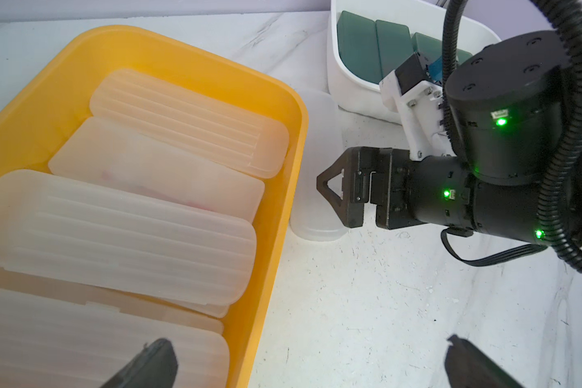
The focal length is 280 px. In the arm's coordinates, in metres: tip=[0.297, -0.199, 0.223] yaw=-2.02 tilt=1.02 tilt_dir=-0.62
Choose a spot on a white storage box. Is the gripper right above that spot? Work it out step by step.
White storage box: pixel (354, 97)
Where the gripper would land: (260, 363)
Gap right in the image ~ 0.099 m
Gap up in the image ~ 0.319 m
Image right, in the arm's axes = (cos(yaw), sin(yaw)) = (cos(-2.02), sin(-2.02)) = (-0.434, -0.901)
Image up, in the arm's axes = (-sin(yaw), cos(yaw)) = (0.901, -0.434)
Move = gap right * image right + gap up * image up = 0.099 * (-0.434, -0.901) + 0.319 * (0.901, -0.434) = (0.244, -0.228) m
Goal = tip + move = (0.297, -0.199) + (0.244, -0.228) = (0.541, -0.427) m
Length of the move = sqrt(0.244**2 + (-0.228)**2) = 0.334 m
Lined up (within 0.02 m)? 0.334 >= 0.02, so no
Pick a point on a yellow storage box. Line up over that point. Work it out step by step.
Yellow storage box: pixel (184, 50)
Where the gripper would land: (260, 363)
Gap right in the image ~ -0.123 m
Gap up in the image ~ 0.295 m
Image right, in the arm's axes = (cos(yaw), sin(yaw)) = (cos(-2.02), sin(-2.02)) = (-0.434, -0.901)
Image up, in the arm's axes = (-sin(yaw), cos(yaw)) = (0.901, -0.434)
Move = gap right * image right + gap up * image up = -0.123 * (-0.434, -0.901) + 0.295 * (0.901, -0.434) = (0.319, -0.017) m
Goal = tip + move = (0.297, -0.199) + (0.319, -0.017) = (0.616, -0.216) m
Length of the move = sqrt(0.319**2 + (-0.017)**2) = 0.319 m
Already lined up (within 0.02 m)? 0.319 >= 0.02, so no
